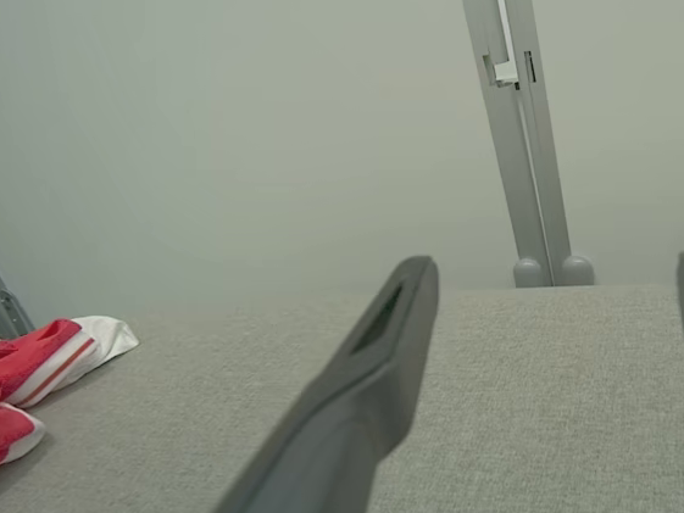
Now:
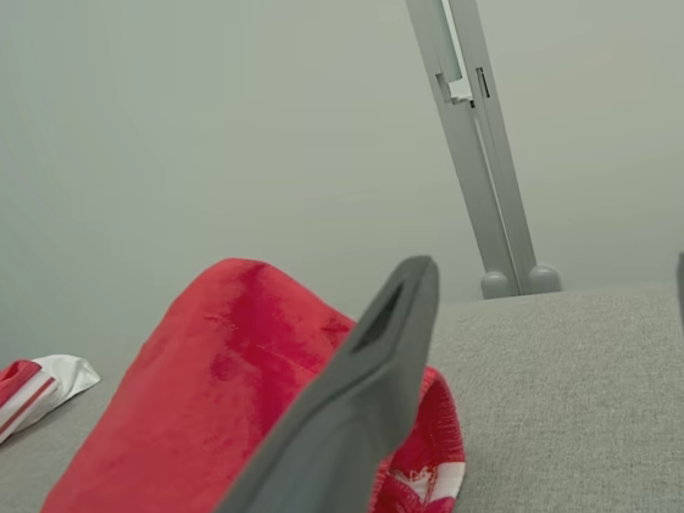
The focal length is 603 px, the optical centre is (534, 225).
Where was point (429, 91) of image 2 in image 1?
[475, 72]
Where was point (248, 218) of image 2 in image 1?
[284, 190]
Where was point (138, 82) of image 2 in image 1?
[183, 47]
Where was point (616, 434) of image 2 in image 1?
[666, 439]
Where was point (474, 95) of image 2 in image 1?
[520, 78]
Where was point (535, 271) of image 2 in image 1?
[570, 261]
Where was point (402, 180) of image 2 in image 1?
[441, 161]
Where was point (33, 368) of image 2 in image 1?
[73, 328]
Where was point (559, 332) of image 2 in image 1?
[603, 327]
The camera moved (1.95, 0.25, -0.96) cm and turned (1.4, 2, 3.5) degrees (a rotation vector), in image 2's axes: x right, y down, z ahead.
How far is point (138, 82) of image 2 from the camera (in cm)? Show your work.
In image 1: (183, 47)
Lens distortion: small
Without the rotation = (183, 47) rotated by (-1.4, -2, -3.5) degrees = (147, 82)
Disparity in x = 147 - 138 = 9 px, too small to triangulate
Depth ≈ 77.5 cm
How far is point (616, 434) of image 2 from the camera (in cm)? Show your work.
In image 1: (666, 439)
Lens distortion: small
Without the rotation = (666, 439) rotated by (-1.4, -2, -3.5) degrees = (658, 446)
Disparity in x = 658 - 616 = 42 px
Pixels from centre = 658 - 534 = 124 px
Depth = (focal length · move right - pixels from centre · move ahead) / disparity = (603 · 1.95 - 124 · (-0.96)) / 42 = (1175.85 - (-119.04)) / 42 = 1294.89 / 42 = 30.8 cm
